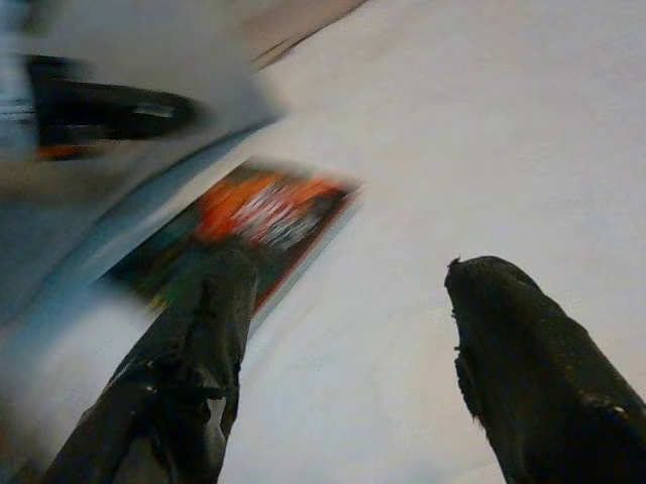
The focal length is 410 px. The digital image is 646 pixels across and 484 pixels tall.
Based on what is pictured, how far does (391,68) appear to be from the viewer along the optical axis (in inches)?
24.08

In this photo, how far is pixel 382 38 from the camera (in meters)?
0.707

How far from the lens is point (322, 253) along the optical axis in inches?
13.42

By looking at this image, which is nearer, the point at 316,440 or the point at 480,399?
the point at 480,399

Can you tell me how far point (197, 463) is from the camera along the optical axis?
66 millimetres

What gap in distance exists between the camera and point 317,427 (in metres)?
0.245

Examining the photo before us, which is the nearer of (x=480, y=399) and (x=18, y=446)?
(x=480, y=399)

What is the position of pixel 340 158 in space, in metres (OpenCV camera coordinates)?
(0.021, -0.084, 0.441)

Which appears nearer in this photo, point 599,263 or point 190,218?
point 599,263

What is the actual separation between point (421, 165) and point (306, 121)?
0.164 m

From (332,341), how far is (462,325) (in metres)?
0.199

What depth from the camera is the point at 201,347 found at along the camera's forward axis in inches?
2.70

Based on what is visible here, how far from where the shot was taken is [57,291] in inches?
13.27

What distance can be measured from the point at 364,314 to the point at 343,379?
5.3 cm

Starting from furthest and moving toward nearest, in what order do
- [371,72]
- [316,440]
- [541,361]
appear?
[371,72] → [316,440] → [541,361]

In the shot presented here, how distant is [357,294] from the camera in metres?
0.310

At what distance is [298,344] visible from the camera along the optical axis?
28.3 centimetres

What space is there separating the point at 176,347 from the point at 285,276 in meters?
0.259

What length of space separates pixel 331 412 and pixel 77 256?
0.265 meters

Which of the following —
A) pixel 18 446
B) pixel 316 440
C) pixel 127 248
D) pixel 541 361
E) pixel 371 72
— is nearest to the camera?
pixel 541 361

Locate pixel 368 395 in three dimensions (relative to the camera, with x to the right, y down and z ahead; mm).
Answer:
(30, 101, 255)

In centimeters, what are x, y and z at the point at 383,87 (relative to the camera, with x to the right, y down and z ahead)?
(8.6, -20.8, 56.6)

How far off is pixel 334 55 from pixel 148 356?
68.1 centimetres
